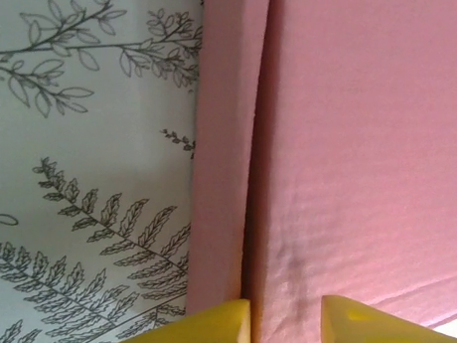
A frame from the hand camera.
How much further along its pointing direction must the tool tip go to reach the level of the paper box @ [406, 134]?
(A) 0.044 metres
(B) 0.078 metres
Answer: (A) 0.044 metres
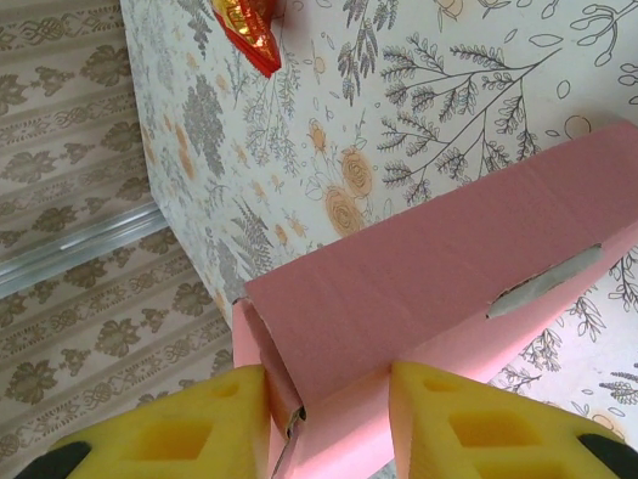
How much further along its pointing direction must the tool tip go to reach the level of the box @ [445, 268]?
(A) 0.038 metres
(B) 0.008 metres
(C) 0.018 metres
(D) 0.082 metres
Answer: (C) 0.018 metres
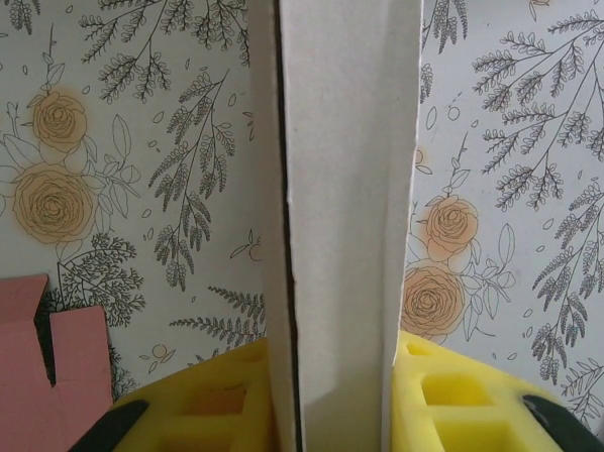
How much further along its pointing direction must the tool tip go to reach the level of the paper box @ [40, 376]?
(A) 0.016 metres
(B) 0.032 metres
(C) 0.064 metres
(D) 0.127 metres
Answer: (C) 0.064 metres
